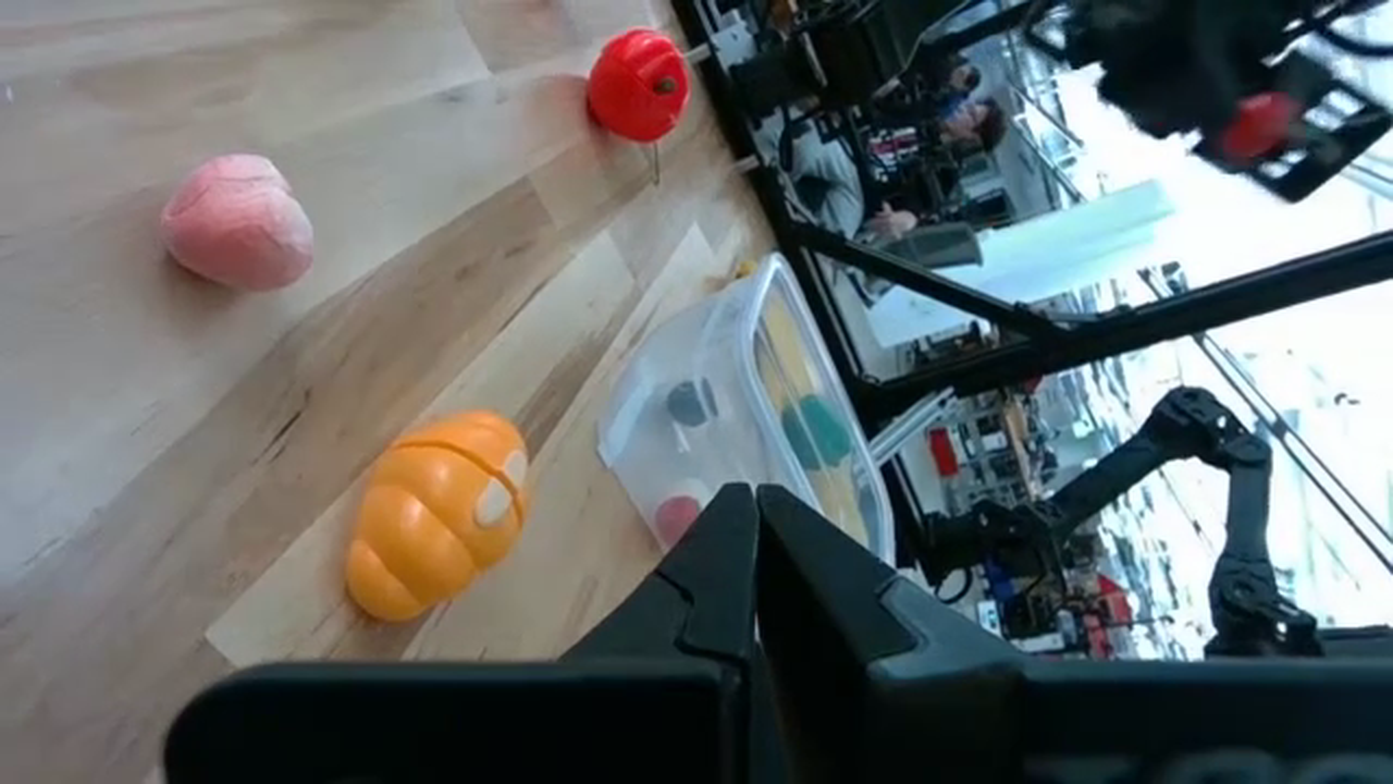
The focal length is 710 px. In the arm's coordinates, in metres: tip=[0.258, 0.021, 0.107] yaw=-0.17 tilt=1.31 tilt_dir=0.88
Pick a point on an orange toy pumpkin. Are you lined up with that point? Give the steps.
Orange toy pumpkin: at (442, 512)
Where the gripper would land if lowered vertically: (254, 647)
Error right in the picture ≈ 0.022 m
Error up in the picture ≈ 0.037 m
Picture right, in the arm's axes = (cos(yaw), sin(yaw)) = (cos(-0.17), sin(-0.17)) = (0.986, -0.169)
Picture up, in the arm's axes = (-sin(yaw), cos(yaw)) = (0.169, 0.986)
Move = error right × picture right + error up × picture up = 0.022 × (0.986, -0.169) + 0.037 × (0.169, 0.986) = (0.028, 0.033) m
New position = tip + move = (0.258, 0.021) + (0.028, 0.033) = (0.286, 0.054) m
Length of the move = √(0.028² + 0.033²) = 0.043 m
Lined up (within 0.02 m)? 0.043 ≥ 0.02, so no
